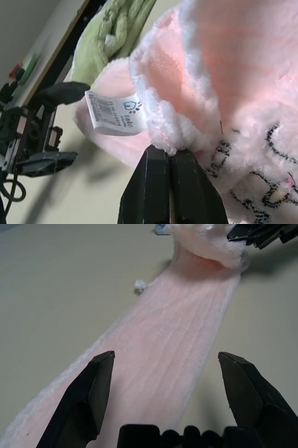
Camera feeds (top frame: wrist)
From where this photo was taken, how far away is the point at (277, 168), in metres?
approx. 0.108 metres
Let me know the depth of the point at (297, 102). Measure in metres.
approx. 0.116 metres
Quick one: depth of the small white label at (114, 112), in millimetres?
approx. 171 millimetres
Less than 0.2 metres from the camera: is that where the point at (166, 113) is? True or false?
true
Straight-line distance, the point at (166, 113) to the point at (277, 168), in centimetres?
approx. 4.9 centimetres
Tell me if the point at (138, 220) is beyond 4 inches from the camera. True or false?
false
